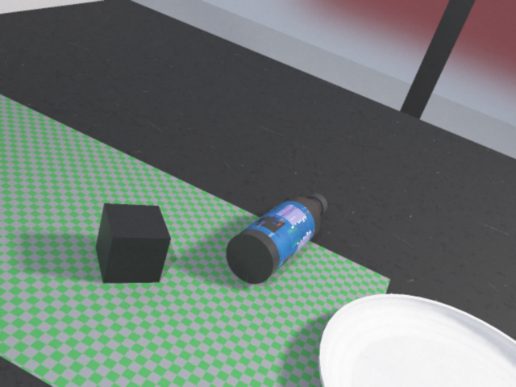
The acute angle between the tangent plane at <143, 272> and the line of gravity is 0 degrees.
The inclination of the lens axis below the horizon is 28 degrees.
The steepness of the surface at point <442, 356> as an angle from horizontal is 0 degrees.
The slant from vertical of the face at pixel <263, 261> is 0 degrees.
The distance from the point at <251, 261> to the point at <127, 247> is 13 centimeters.
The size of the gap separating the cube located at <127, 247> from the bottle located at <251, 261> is 7 centimeters.
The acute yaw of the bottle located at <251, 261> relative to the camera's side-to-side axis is 60 degrees.
